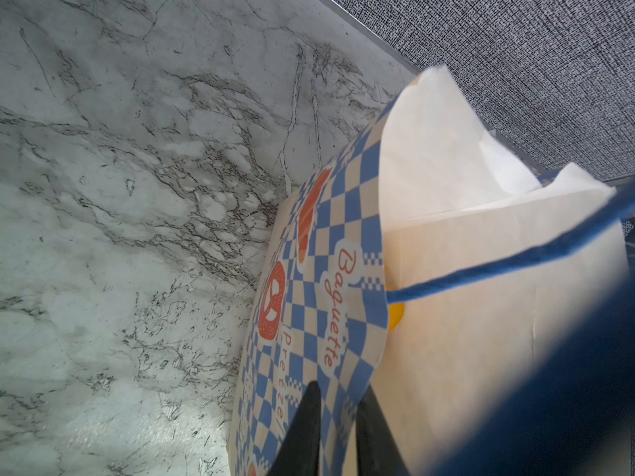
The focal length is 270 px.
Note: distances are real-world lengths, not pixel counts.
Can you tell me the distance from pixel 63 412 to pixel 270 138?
13.02 inches

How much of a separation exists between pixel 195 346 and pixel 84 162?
0.203 m

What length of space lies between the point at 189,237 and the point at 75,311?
11.5 centimetres

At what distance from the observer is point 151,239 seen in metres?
0.289

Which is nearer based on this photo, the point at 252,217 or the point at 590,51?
the point at 252,217

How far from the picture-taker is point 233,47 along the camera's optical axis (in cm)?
33.7

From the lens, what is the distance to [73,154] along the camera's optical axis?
0.270 metres

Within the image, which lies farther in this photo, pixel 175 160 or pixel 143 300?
pixel 175 160

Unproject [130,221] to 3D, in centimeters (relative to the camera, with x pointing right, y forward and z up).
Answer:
(-18.9, 28.4, 1.5)

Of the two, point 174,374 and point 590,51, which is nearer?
point 174,374

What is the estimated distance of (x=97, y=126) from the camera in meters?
0.279

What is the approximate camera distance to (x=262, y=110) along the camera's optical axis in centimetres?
34.6

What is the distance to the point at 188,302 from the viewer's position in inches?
11.75

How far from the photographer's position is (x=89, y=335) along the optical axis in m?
0.265

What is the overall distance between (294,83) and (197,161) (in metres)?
0.165

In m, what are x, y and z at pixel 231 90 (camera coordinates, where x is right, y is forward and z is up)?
(-0.102, 0.333, 0.168)

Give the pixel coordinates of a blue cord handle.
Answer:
[500,264]

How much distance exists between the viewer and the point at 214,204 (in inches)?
12.42
